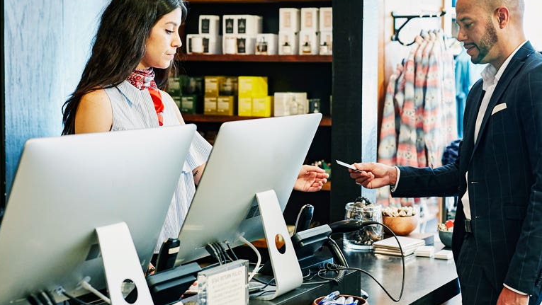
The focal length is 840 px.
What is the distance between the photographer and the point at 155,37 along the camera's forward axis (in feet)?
8.03

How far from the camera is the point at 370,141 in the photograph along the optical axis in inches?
161

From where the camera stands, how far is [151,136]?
157 centimetres

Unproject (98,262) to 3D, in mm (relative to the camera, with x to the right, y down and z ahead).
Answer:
(-319, 204, 1568)

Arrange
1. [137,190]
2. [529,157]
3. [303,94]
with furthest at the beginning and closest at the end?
[303,94] > [529,157] > [137,190]

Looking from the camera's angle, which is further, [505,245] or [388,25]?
[388,25]

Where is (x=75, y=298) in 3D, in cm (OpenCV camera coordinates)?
(-36, 27, 156)

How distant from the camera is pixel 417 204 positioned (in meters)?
5.45

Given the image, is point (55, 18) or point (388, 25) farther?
point (388, 25)

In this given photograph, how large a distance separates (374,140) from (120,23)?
6.51 feet

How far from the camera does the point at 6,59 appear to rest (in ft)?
10.4

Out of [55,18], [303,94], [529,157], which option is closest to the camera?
[529,157]

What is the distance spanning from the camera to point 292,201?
5545 mm

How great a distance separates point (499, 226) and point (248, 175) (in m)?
0.81

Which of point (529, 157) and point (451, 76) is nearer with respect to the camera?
point (529, 157)

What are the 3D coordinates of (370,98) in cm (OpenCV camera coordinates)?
(48, -26, 409)

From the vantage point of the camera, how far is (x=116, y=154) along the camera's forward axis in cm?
149

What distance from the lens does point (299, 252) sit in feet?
7.25

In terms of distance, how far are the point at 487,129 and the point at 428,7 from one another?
4.55 meters

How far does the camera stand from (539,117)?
2.22 m

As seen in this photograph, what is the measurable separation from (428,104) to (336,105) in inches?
56.4

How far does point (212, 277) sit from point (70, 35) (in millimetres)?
2054

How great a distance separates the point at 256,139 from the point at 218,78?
11.6 feet
